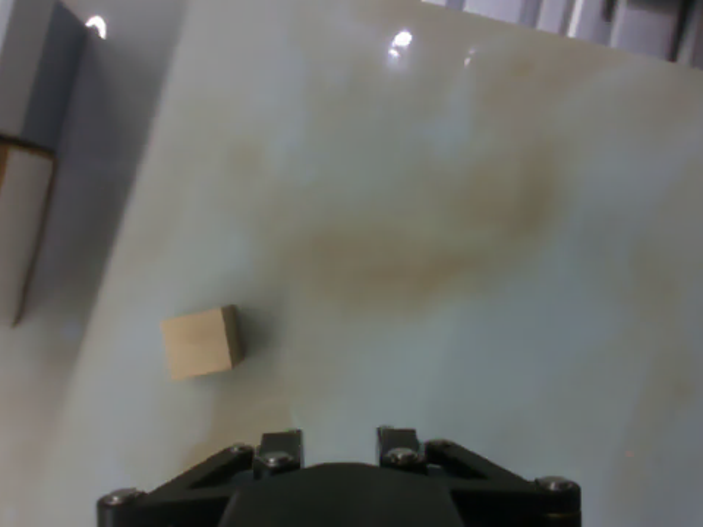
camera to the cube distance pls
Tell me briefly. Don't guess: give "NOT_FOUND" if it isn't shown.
318 mm, roughly.
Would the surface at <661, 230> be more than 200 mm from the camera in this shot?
yes
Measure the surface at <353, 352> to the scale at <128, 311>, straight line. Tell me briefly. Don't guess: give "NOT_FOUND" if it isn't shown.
NOT_FOUND
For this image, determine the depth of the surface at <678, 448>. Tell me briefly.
It's roughly 337 mm from the lens.
